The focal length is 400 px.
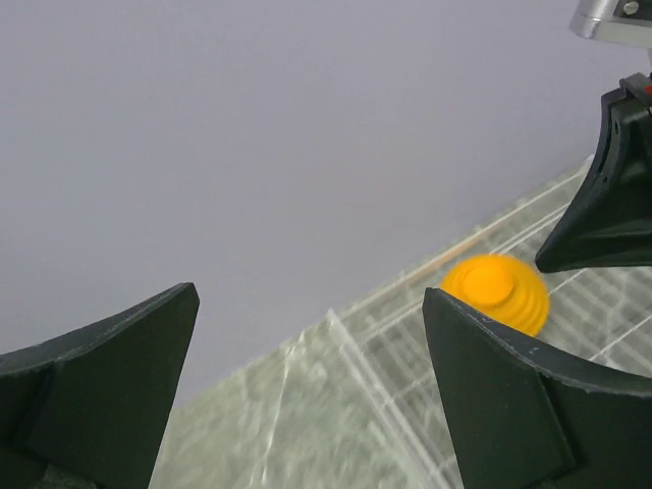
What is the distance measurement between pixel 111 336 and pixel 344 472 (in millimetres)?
438

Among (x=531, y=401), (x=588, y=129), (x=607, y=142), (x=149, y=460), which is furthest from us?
(x=588, y=129)

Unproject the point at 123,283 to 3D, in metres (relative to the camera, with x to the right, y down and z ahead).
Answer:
(-0.216, 0.039, 0.426)

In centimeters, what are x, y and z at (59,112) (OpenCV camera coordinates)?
(-20.9, -10.6, 31.1)

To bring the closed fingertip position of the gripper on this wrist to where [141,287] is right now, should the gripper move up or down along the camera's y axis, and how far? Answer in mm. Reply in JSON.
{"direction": "down", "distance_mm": 27}

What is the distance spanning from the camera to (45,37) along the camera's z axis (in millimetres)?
283

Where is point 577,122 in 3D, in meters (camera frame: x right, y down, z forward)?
(0.395, -0.195, 0.617)

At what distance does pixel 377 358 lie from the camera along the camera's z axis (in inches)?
21.22

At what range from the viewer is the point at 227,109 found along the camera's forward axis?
36.9 cm

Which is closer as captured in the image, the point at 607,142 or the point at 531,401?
the point at 531,401

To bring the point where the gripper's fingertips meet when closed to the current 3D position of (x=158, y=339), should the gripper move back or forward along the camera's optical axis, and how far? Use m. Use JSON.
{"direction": "back", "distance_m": 0.034}

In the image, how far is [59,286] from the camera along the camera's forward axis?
15.51 inches

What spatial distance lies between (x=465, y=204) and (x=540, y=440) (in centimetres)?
57.6

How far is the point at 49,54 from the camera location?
0.289 metres

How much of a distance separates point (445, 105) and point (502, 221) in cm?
25.3

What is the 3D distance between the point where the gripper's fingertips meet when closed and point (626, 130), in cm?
19.7

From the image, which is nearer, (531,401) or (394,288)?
(531,401)

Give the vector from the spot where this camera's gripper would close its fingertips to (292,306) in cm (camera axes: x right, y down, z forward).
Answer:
(-3.9, 6.6, 41.5)

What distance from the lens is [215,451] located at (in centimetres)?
50.3

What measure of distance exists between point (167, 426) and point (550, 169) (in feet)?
2.324

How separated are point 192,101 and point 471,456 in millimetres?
346

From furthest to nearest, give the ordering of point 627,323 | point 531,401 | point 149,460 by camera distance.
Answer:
point 627,323 > point 149,460 > point 531,401

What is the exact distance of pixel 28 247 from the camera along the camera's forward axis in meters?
0.359

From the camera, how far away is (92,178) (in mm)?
350

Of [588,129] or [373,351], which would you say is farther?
[588,129]

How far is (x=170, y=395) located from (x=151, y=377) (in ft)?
0.057

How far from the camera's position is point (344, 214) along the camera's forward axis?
51.3cm
